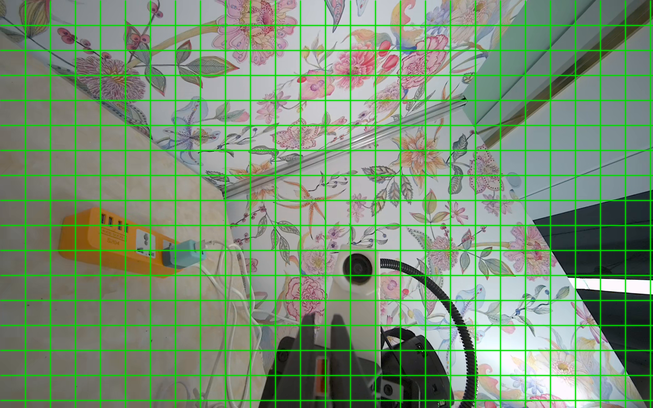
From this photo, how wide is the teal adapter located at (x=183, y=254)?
0.038 meters
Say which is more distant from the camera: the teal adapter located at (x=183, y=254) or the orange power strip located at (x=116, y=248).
the teal adapter
